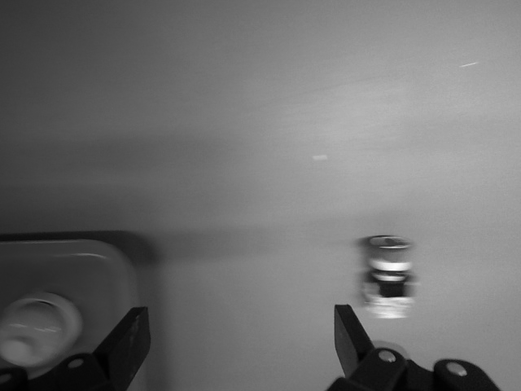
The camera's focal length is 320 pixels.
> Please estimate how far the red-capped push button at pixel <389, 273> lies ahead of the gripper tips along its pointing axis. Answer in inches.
Still 5.4 in.
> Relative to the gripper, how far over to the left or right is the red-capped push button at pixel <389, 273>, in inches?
Just about 5.3 in right.
